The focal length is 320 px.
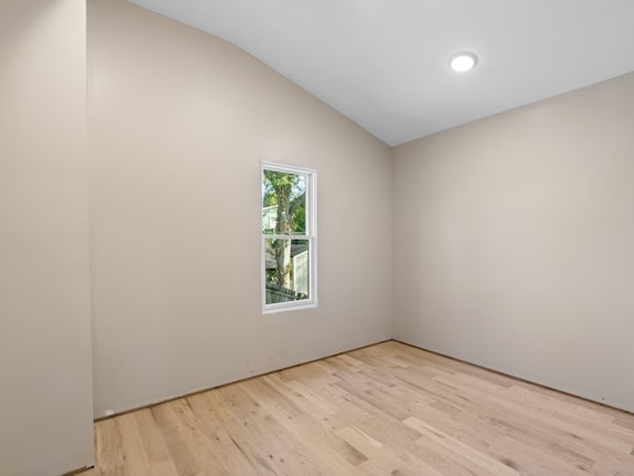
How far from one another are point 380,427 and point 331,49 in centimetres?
297

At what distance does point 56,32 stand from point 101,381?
2.20 metres

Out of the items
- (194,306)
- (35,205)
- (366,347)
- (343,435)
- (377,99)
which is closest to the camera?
(35,205)

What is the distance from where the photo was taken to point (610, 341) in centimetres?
237

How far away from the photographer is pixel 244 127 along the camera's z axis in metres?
2.96

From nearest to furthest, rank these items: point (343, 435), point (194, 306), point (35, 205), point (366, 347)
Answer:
point (35, 205) → point (343, 435) → point (194, 306) → point (366, 347)

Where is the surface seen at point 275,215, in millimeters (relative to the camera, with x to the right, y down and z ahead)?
(-415, -227, 3272)

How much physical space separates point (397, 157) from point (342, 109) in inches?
38.7

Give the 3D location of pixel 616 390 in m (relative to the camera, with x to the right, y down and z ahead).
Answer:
(2.25, 1.15, 2.33)

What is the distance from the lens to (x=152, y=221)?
2.51 m

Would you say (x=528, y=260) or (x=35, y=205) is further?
(x=528, y=260)

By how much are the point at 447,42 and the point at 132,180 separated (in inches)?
102

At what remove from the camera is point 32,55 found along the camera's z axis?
68.9 inches

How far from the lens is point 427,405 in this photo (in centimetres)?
245

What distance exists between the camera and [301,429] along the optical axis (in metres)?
2.17

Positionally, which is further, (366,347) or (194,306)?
(366,347)

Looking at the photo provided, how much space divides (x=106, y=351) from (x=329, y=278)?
2072 mm

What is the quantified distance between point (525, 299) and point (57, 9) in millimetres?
3916

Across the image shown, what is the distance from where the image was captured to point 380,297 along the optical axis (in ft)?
13.2

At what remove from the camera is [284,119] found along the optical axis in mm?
3212

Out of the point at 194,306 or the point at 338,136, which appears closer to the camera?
the point at 194,306

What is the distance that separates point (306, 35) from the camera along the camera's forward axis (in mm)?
2631

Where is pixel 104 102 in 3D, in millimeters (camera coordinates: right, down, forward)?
(-1515, -971, 2337)
